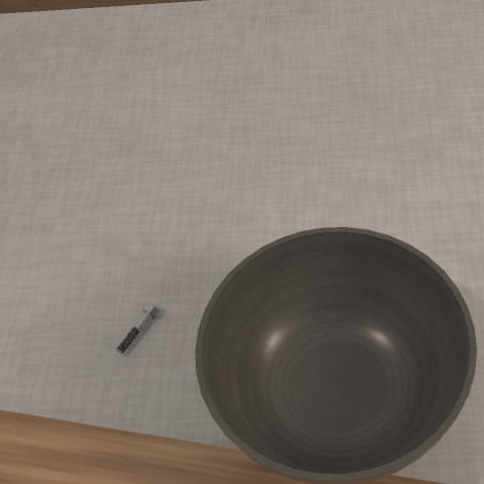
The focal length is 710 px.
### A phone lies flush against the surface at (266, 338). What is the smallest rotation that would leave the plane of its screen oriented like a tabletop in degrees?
46 deg

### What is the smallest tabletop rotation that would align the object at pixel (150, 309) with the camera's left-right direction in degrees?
57 deg

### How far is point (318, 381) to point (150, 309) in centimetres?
10.4 cm

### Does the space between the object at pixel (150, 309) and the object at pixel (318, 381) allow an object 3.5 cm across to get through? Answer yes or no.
Yes

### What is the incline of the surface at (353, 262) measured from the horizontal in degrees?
69 deg

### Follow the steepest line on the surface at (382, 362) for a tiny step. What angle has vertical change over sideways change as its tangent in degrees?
7 deg

